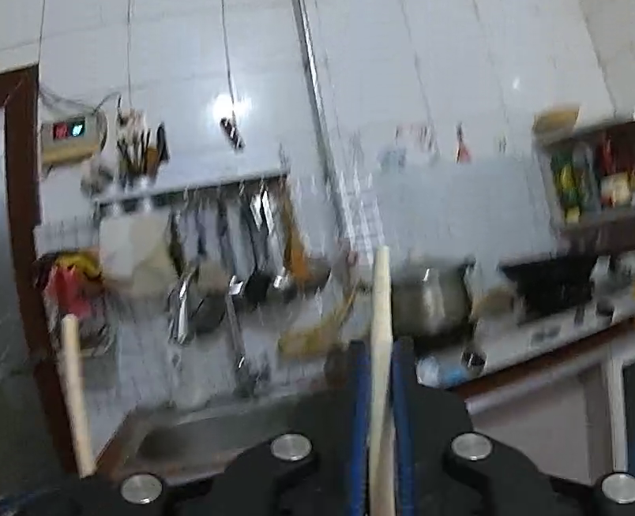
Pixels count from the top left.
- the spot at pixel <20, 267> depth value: 1.319 m
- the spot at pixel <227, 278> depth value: 1.253 m
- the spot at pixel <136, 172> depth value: 1.321 m
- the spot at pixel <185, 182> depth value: 1.321 m
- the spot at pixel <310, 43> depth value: 1.505 m
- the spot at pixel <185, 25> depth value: 1.451 m
